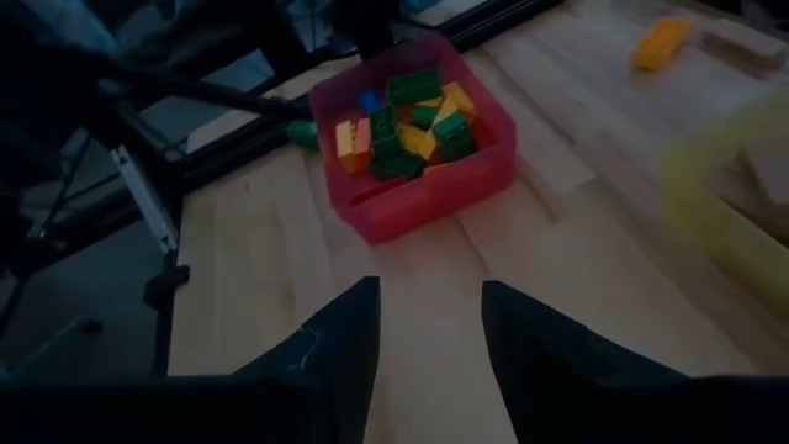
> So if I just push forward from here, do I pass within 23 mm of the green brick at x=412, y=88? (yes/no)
no
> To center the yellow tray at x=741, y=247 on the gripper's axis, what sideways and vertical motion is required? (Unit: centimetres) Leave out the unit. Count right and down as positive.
21.1, 4.9
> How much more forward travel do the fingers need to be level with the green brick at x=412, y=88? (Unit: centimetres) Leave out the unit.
40.7
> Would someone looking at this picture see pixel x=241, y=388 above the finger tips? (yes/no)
no
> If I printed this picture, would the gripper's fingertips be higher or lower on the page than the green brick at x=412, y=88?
lower
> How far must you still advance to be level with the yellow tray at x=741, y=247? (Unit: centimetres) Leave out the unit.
14.0
